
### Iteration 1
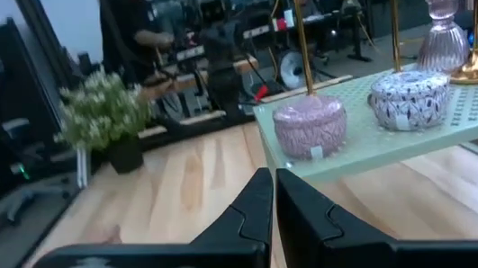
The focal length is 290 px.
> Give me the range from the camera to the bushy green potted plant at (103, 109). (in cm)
The estimated depth of the bushy green potted plant at (103, 109) from the camera is 58.4 cm.
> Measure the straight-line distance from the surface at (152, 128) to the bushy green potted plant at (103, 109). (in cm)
The surface at (152, 128) and the bushy green potted plant at (103, 109) sit about 23.9 cm from each other.
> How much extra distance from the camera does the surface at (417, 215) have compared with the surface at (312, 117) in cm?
The extra depth of the surface at (417, 215) over the surface at (312, 117) is 10.5 cm.
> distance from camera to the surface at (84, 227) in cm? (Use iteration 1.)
The distance between the camera and the surface at (84, 227) comes out to 50.4 cm.
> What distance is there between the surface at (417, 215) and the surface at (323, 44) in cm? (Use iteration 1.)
A straight line from the surface at (417, 215) to the surface at (323, 44) would be 361.5 cm long.

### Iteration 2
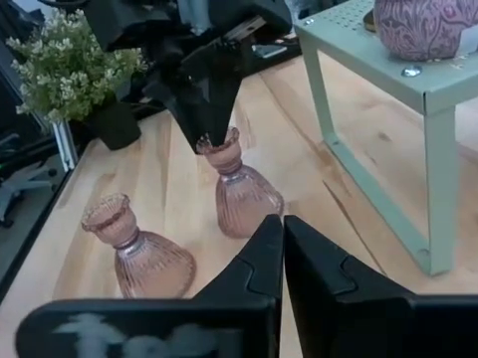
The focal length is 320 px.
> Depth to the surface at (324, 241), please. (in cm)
The distance between the lens and the surface at (324, 241) is 8.3 cm.
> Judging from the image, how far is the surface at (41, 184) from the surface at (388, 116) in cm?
The direct distance between the surface at (41, 184) and the surface at (388, 116) works out to 260.2 cm.
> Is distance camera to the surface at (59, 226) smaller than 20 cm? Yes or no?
no
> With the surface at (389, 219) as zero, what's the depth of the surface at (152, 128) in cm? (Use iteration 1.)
Measured from the camera, the surface at (152, 128) sits behind the surface at (389, 219) by 47.8 cm.
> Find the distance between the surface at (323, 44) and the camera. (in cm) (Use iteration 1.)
Along the camera's viewing axis, the surface at (323, 44) is 362.7 cm out.

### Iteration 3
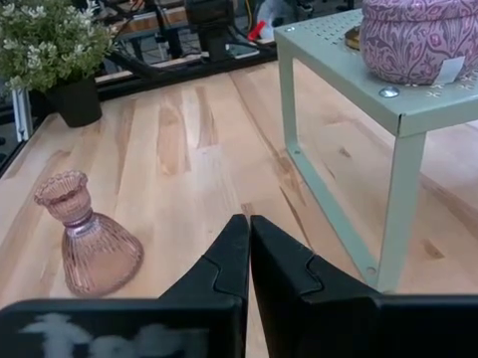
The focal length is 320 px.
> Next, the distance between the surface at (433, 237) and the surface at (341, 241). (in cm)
The segment joining the surface at (433, 237) and the surface at (341, 241) has a length of 6.9 cm.

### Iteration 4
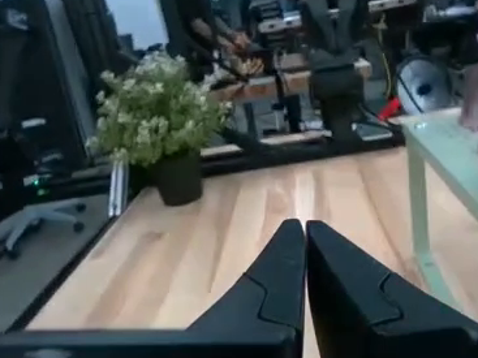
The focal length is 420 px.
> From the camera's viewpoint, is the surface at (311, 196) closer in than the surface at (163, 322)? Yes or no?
no

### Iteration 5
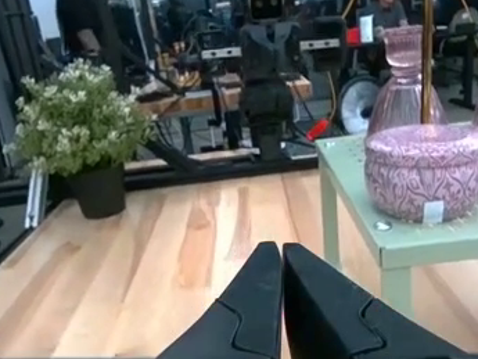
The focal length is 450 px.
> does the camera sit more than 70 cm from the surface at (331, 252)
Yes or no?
no
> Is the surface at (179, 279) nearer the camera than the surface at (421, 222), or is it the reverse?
From the camera's viewpoint, the closer of the surface at (179, 279) and the surface at (421, 222) is the surface at (421, 222).
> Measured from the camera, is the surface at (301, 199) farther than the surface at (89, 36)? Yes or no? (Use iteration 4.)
no
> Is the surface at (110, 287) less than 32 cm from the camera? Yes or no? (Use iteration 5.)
no
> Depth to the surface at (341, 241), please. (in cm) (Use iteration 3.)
In camera coordinates, the surface at (341, 241) has a depth of 26.7 cm.
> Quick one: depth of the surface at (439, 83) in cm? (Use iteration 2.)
Along the camera's viewing axis, the surface at (439, 83) is 13.8 cm out.
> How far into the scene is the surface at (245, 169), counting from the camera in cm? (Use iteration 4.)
The estimated depth of the surface at (245, 169) from the camera is 72.7 cm.
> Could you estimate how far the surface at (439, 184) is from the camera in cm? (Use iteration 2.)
Along the camera's viewing axis, the surface at (439, 184) is 16.3 cm out.
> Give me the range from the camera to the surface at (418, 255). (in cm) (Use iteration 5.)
Along the camera's viewing axis, the surface at (418, 255) is 21.5 cm out.
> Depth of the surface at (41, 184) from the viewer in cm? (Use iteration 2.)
Along the camera's viewing axis, the surface at (41, 184) is 241.5 cm out.
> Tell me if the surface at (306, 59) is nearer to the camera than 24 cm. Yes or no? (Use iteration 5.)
no
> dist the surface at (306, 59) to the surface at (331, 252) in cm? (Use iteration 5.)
The distance from the surface at (306, 59) to the surface at (331, 252) is 26.2 cm.
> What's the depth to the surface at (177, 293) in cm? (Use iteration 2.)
From the look of it, the surface at (177, 293) is 26.1 cm from the camera.
